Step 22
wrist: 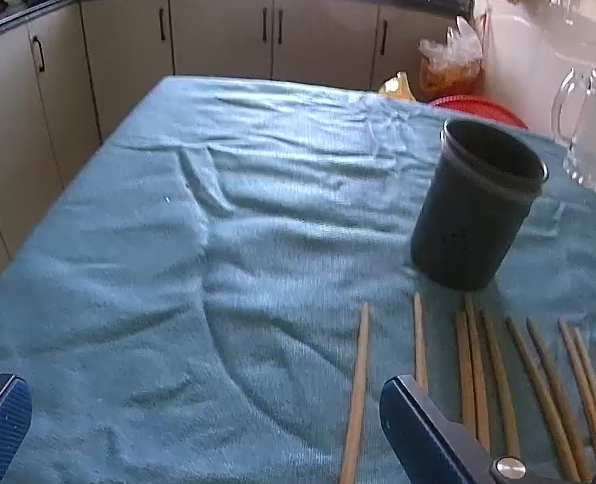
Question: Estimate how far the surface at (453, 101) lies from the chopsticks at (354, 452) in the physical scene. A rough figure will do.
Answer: Measured point to point, the chopsticks at (354, 452) and the surface at (453, 101) are 0.99 m apart.

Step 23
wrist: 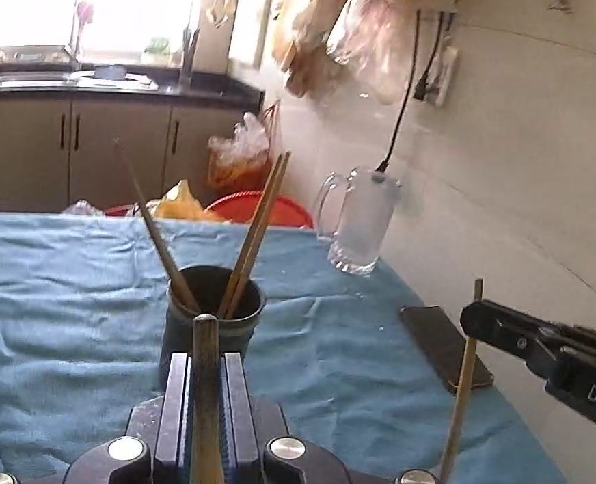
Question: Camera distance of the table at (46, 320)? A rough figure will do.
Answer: The distance between the camera and the table at (46, 320) comes out to 0.38 m.

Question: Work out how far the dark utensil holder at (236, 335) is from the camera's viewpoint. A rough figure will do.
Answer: The distance between the camera and the dark utensil holder at (236, 335) comes out to 0.32 m.

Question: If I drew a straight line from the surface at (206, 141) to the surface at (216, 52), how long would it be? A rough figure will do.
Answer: distance from the surface at (206, 141) to the surface at (216, 52) is roughly 0.62 m

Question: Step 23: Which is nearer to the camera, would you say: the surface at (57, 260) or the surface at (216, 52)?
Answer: Looking at the surface at (57, 260) and the surface at (216, 52), the camera sits closer to the surface at (57, 260).

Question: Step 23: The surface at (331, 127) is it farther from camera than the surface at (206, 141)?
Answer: no

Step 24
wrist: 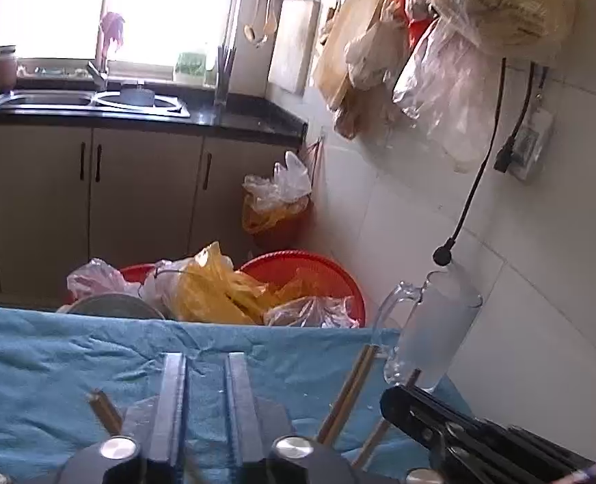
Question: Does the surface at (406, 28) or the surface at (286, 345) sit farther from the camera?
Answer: Of the two, the surface at (406, 28) and the surface at (286, 345), the farther is the surface at (406, 28).

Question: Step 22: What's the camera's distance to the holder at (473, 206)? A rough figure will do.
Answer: Relative to the camera, the holder at (473, 206) sits at a depth of 0.26 m.

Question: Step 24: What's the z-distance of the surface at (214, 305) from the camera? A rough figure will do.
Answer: The z-distance from the camera to the surface at (214, 305) is 0.82 m.

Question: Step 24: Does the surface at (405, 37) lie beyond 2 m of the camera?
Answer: no

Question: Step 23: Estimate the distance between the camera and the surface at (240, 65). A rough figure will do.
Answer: The surface at (240, 65) sits 1.78 m from the camera.

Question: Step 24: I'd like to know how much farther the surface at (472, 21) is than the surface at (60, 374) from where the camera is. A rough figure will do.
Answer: Along the optical axis, the surface at (472, 21) is offset behind the surface at (60, 374) by 0.12 m.

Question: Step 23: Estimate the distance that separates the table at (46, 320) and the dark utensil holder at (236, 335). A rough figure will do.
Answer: As the crow flies, the table at (46, 320) to the dark utensil holder at (236, 335) is 0.22 m.

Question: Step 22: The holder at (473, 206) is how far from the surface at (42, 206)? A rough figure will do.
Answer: The estimated distance from the holder at (473, 206) to the surface at (42, 206) is 1.40 m.

